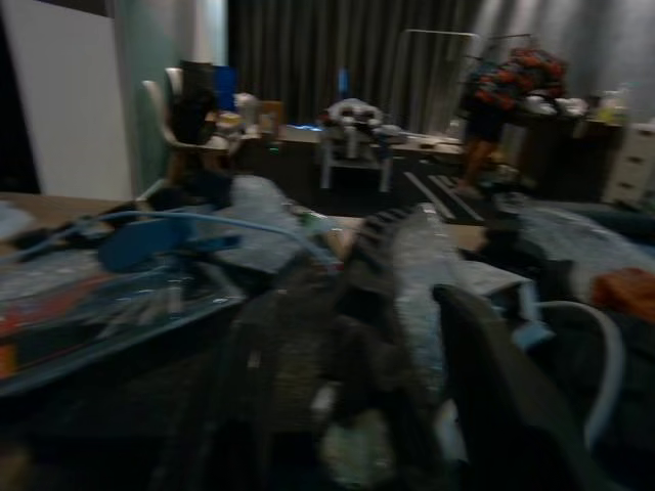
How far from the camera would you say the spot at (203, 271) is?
10.9 inches
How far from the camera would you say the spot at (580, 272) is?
14.9 inches
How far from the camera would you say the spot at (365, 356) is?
7.2 inches
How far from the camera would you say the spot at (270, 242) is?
12.1 inches
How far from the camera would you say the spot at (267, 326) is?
3.4 inches
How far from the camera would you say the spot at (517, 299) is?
10.1 inches
